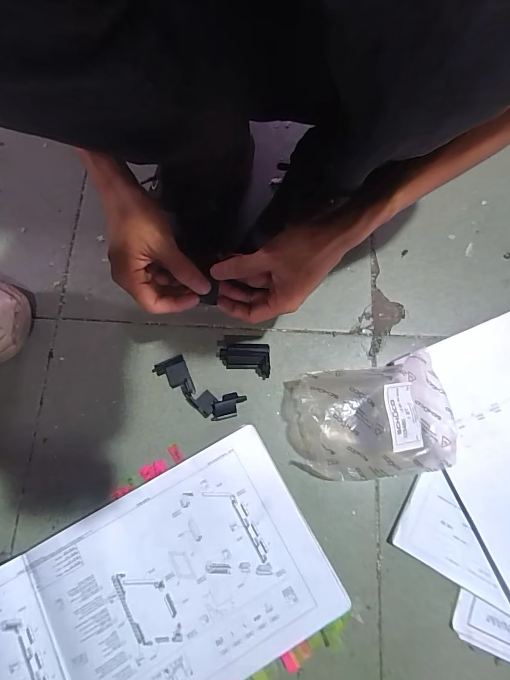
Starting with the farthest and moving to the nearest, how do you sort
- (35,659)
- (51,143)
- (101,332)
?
(51,143), (101,332), (35,659)

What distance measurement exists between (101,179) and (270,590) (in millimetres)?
425

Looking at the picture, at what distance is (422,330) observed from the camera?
1.513ft

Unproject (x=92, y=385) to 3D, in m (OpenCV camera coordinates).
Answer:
(-0.197, 0.055, 0.454)

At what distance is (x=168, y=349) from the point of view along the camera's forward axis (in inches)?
18.28

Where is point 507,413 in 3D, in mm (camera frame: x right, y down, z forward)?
(286, 83, 422)

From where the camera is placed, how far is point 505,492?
0.396 m

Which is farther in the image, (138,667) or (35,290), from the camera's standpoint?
(35,290)

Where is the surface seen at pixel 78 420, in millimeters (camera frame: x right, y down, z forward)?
(-209, 95, 441)

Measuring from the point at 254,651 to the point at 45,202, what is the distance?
0.587 meters

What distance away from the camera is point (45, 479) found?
423 mm

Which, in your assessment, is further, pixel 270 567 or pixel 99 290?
pixel 99 290

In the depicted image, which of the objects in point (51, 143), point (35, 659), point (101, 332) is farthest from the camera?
point (51, 143)

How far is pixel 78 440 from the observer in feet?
1.426

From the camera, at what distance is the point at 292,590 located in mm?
372

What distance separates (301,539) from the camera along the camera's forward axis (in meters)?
0.388

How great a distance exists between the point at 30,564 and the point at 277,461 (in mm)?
269

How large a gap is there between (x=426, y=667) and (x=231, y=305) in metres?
0.403

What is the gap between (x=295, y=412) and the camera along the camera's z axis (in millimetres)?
440

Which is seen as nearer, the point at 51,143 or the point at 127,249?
the point at 127,249

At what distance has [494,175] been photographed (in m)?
0.515

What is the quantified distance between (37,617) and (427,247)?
0.598 meters

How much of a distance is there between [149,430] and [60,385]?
12.4 cm
